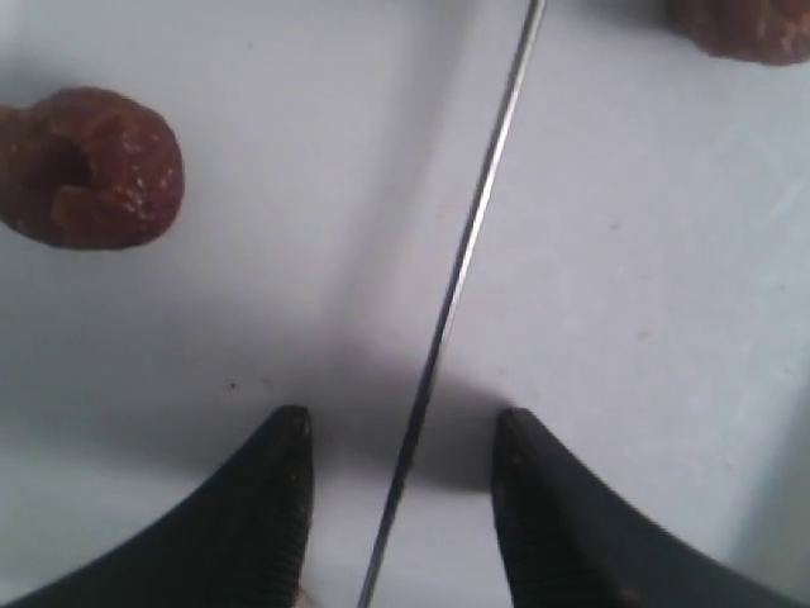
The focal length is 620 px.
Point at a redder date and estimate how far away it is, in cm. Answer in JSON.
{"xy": [91, 161], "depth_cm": 8.7}
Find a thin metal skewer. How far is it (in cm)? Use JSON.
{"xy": [529, 31], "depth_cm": 10.2}
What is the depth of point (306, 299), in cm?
11.3
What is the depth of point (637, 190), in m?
0.108
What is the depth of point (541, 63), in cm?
10.3
